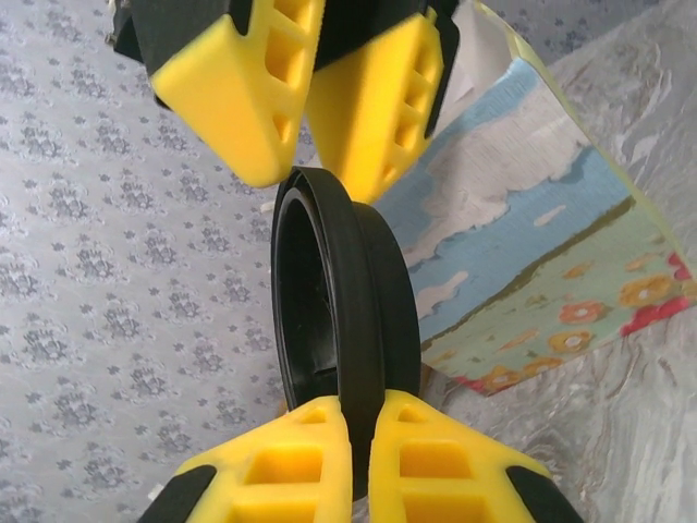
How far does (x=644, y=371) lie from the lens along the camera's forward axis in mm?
339

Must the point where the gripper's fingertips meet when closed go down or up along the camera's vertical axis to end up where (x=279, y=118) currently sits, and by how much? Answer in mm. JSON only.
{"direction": "up", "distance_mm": 70}

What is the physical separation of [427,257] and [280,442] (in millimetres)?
226

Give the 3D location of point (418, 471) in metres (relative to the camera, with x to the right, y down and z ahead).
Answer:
(0.011, 0.035, 0.071)

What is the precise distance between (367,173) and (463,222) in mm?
141

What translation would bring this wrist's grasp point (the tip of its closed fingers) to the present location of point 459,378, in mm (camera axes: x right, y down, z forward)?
(100, 77, 318)

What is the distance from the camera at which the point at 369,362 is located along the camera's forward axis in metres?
0.079

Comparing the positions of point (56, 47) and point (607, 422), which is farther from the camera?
point (56, 47)

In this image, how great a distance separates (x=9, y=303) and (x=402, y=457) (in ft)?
1.985

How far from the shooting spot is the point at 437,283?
305 millimetres

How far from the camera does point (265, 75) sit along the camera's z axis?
0.097m

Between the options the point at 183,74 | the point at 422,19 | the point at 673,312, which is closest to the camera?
the point at 183,74

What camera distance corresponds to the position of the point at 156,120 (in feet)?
2.183

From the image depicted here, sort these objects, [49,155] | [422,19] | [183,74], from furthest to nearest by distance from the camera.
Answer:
[49,155] → [422,19] → [183,74]

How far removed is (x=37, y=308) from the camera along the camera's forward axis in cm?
52.0

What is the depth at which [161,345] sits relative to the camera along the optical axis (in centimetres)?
60.0

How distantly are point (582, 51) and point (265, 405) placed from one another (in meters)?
0.696

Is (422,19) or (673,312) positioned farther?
(673,312)

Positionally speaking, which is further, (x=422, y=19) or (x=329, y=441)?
(x=422, y=19)

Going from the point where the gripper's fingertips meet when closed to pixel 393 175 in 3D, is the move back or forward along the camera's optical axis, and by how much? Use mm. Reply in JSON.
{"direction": "forward", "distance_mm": 48}

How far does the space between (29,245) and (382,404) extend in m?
0.611

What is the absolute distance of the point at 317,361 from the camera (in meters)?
0.174

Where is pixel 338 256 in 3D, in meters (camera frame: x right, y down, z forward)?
(-0.003, -0.001, 0.085)

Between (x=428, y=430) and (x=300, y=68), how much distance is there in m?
0.086

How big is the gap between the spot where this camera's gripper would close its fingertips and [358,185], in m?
0.077

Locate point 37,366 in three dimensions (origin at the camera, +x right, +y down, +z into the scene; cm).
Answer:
(-38.1, 12.6, 50.8)

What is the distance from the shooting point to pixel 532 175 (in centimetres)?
24.2
